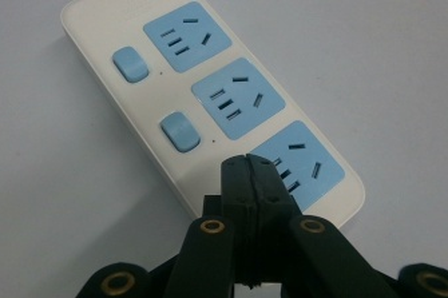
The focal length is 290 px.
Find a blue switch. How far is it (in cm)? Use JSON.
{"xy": [129, 60], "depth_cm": 13.8}
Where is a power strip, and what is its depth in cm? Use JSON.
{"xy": [209, 110], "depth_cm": 13.7}
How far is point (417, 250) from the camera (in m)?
0.15
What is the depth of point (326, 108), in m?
0.18
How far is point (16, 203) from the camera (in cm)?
14.3
